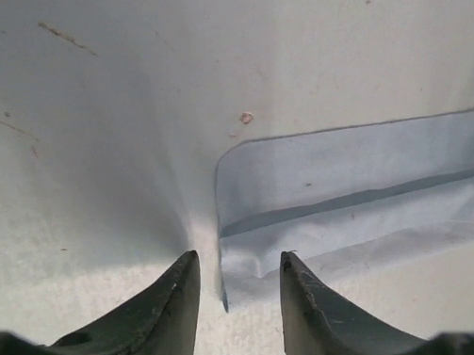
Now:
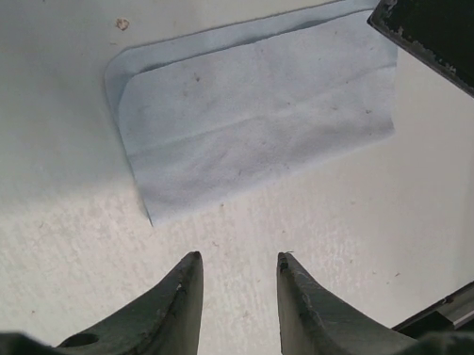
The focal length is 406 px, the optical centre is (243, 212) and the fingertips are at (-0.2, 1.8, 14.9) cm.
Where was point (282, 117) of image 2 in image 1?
[371, 217]
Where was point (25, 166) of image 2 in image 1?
[119, 244]
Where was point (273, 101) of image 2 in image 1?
[366, 201]
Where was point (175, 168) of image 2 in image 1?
[260, 256]
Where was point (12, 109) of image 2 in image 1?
[121, 190]
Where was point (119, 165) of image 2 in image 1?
[208, 249]
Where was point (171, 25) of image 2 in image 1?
[292, 123]
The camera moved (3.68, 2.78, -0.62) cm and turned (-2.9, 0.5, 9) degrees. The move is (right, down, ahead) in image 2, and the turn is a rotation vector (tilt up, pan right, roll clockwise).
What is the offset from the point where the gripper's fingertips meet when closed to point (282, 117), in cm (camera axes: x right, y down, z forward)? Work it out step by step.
Same point in image 1: (371, 217)
Lens distortion: small
Corrected for the turn = (371, 217) rotated by (2.9, -0.5, -9) degrees = (365, 177)
Parallax in x = 365 - 282 = 83 px
Pixels from centre = 365 - 243 = 122 px
Depth = (focal length * move right - pixels from centre * move ahead) / parallax = (406 * 3.68 - 122 * (-0.62)) / 83 = (1494.08 - (-75.64)) / 83 = 1569.72 / 83 = 18.9 cm
Right of the camera = (x - centre x) * depth / focal length = (282 - 243) * 18.9 / 406 = 1.8 cm
Down from the camera = (y - centre y) * depth / focal length = (117 - 212) * 18.9 / 406 = -4.4 cm
Offset = (right, down, depth) - fingertips = (1.8, -4.4, 18.9) - (-0.2, 1.8, 14.9) = (2.0, -6.2, 4.0) cm
If I closed now, would that point be between the fingertips? no
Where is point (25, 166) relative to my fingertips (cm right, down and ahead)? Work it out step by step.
Same point in image 1: (119, 244)
Lens distortion: small
Corrected for the turn = (119, 244) rotated by (2.9, -0.5, -9) degrees = (121, 243)
Parallax in x = 121 - 25 = 96 px
Pixels from centre = 121 - 243 = -122 px
Depth = (focal length * move right - pixels from centre * move ahead) / parallax = (406 * 3.68 - (-122) * (-0.62)) / 96 = (1494.08 - 75.64) / 96 = 1418.44 / 96 = 14.8 cm
Right of the camera = (x - centre x) * depth / focal length = (25 - 243) * 14.8 / 406 = -7.9 cm
Down from the camera = (y - centre y) * depth / focal length = (166 - 212) * 14.8 / 406 = -1.7 cm
Offset = (right, down, depth) - fingertips = (-7.9, -1.7, 14.8) - (-0.2, 1.8, 14.9) = (-7.7, -3.5, -0.1) cm
If I closed now, would that point be between the fingertips? no
